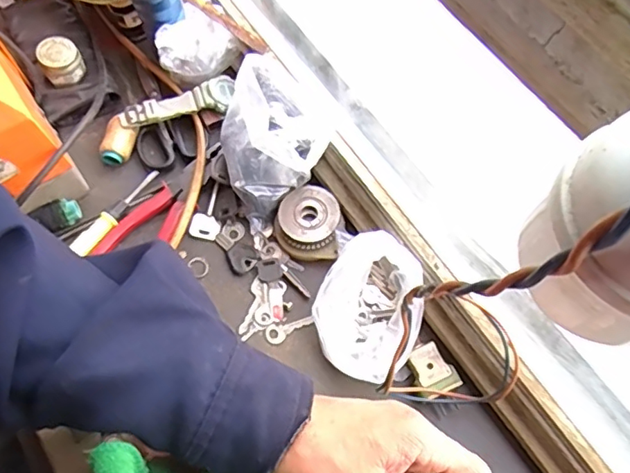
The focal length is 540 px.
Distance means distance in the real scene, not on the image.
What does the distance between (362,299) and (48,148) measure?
29.5cm

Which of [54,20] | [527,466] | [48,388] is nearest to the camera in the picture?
[48,388]

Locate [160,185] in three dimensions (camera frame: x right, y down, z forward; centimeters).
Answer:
(-14.9, -4.9, 52.4)

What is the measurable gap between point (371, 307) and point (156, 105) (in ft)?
0.930

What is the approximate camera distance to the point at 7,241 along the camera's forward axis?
0.251 m

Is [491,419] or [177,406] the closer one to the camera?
[177,406]

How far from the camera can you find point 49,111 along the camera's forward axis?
1.726 ft

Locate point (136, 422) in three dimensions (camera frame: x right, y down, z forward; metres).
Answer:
(-0.086, 0.090, 0.264)

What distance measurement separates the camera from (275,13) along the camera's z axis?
53.6 centimetres

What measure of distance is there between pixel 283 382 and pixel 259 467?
4.4cm

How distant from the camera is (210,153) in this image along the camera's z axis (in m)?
0.531

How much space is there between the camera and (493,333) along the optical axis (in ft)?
1.377

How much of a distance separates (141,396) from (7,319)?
72mm

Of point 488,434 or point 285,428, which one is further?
point 488,434

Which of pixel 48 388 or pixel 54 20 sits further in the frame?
pixel 54 20

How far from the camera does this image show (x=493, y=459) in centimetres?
44.2

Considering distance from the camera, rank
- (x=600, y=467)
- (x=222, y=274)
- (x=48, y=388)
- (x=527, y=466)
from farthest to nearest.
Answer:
(x=222, y=274) > (x=527, y=466) > (x=600, y=467) > (x=48, y=388)

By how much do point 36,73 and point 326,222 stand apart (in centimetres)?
31.7

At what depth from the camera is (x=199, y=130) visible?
535mm

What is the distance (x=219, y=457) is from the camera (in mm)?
276

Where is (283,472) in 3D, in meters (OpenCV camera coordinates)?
(-0.016, 0.117, 0.270)

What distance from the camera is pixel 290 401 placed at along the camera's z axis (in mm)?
286
